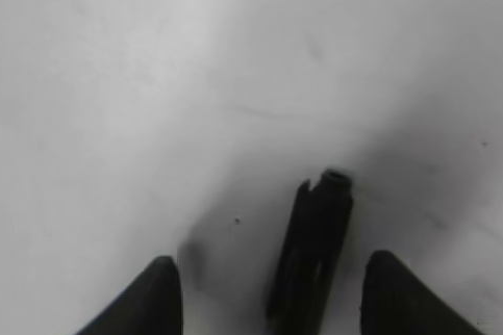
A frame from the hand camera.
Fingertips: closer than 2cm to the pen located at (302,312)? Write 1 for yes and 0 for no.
1

